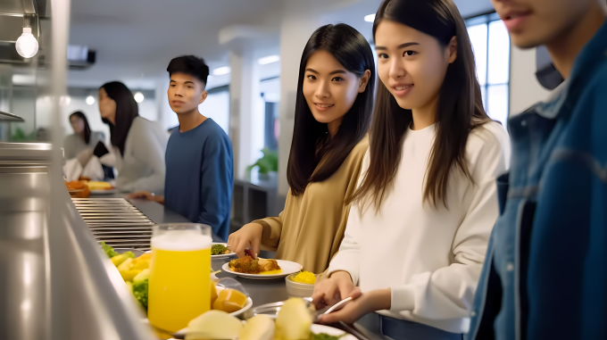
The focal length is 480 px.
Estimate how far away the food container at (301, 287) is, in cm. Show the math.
Edge pixels: (285, 284), (314, 284)
Actual size ≈ 5.8 cm
Size in pixels = 314 - 285 = 29 px
Distance = focal length × actual size / size in pixels = 480 × 5.8 / 29 = 96.0 cm
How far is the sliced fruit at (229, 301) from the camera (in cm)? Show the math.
Edge pixels: (213, 302), (246, 302)
Actual size ≈ 5.3 cm
Size in pixels = 246 - 213 = 33 px
Distance = focal length × actual size / size in pixels = 480 × 5.3 / 33 = 77.1 cm
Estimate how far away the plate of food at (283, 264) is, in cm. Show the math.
Edge pixels: (226, 271), (302, 266)
Actual size ≈ 17.4 cm
Size in pixels = √((302 - 226)² + (271 - 266)²) = 76 px
Distance = focal length × actual size / size in pixels = 480 × 17.4 / 76 = 109.9 cm
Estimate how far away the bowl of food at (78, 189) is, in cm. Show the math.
Edge pixels: (67, 188), (89, 188)
Actual size ≈ 10.7 cm
Size in pixels = 89 - 67 = 22 px
Distance = focal length × actual size / size in pixels = 480 × 10.7 / 22 = 233.5 cm
